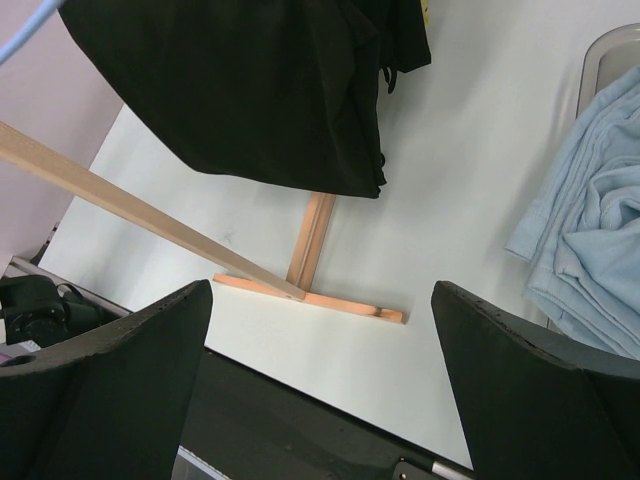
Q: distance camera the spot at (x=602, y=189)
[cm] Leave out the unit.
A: 30.9
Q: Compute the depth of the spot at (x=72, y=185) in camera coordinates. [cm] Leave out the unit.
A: 21.4
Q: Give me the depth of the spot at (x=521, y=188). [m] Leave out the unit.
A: 0.449
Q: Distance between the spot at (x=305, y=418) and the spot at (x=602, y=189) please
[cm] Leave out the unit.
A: 37.7
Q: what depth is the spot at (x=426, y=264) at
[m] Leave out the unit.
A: 0.463
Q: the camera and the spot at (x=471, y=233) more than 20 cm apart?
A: Yes.
